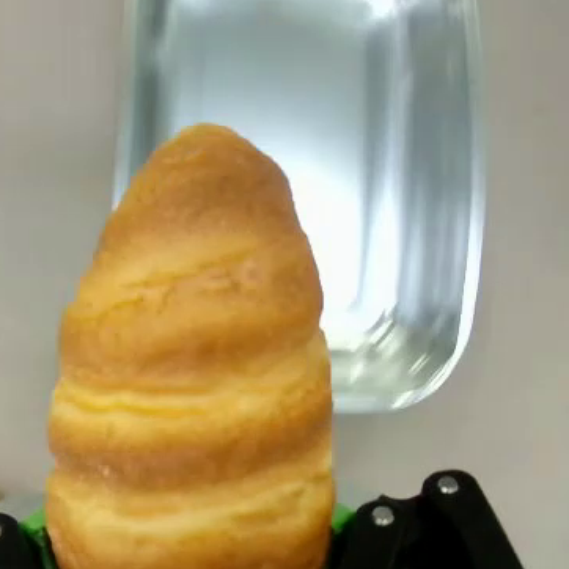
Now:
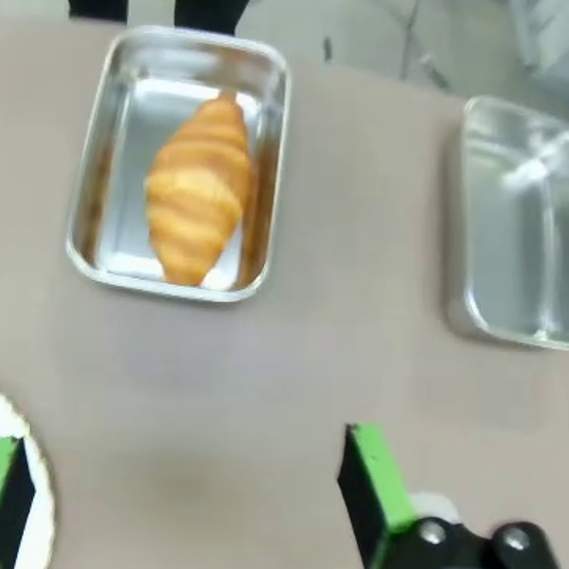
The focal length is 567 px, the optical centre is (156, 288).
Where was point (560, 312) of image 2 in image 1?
out of view
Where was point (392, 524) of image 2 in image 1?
on the gripper
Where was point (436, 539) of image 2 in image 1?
on the gripper
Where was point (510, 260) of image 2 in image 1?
out of view
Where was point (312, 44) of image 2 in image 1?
out of view
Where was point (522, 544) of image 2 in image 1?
on the gripper
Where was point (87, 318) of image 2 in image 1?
hidden
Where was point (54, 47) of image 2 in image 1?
out of view
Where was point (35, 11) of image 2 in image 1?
out of view
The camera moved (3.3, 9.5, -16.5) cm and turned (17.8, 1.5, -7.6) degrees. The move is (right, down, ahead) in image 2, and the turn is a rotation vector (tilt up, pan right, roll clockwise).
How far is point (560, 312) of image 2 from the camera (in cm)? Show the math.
Match in image 1: out of view, so can't triangulate
Estimated depth ~ 37.5 cm
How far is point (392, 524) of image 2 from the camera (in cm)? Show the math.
Match in image 1: it moves with the camera, so can't triangulate
Estimated depth ~ 9.4 cm
